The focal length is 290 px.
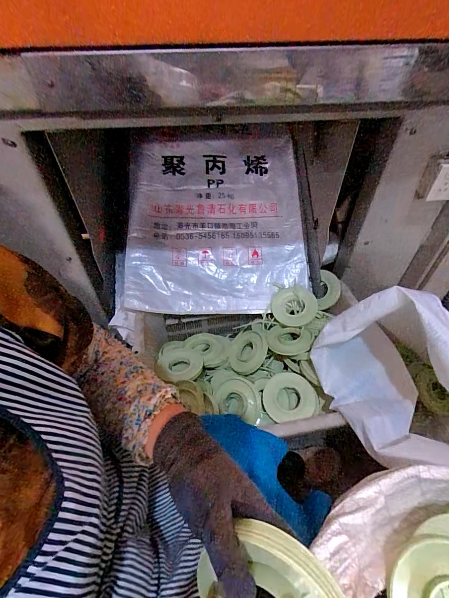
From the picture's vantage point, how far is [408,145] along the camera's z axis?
0.653m

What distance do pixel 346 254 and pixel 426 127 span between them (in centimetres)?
37.3

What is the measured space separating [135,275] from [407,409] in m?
0.762

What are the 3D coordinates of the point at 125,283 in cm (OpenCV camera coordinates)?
(-29.2, -4.6, 86.2)

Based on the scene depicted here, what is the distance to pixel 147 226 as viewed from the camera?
3.031ft

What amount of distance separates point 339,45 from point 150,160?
0.665 meters

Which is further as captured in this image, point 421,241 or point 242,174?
point 242,174

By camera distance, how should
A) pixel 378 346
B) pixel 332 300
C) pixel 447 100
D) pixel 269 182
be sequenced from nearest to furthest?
pixel 447 100, pixel 378 346, pixel 332 300, pixel 269 182

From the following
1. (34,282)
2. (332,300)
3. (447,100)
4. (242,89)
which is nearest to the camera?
(34,282)

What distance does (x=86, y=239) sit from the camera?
783 mm

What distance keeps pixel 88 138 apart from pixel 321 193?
74.0cm

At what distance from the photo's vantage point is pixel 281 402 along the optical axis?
0.804 metres

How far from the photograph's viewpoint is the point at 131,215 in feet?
2.984

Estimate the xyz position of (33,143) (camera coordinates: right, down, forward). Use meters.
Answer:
(-0.377, -0.307, 0.579)

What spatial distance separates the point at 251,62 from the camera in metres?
0.422

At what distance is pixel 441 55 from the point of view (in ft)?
1.411

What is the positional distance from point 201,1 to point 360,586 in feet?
2.119

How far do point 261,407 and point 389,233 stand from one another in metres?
0.575

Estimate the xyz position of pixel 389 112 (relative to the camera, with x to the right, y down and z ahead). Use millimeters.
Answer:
(308, -348, 548)

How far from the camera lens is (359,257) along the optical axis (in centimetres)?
85.8

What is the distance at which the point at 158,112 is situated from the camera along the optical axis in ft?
1.707

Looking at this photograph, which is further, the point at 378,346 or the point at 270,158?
the point at 270,158

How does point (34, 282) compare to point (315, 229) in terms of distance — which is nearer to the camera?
point (34, 282)
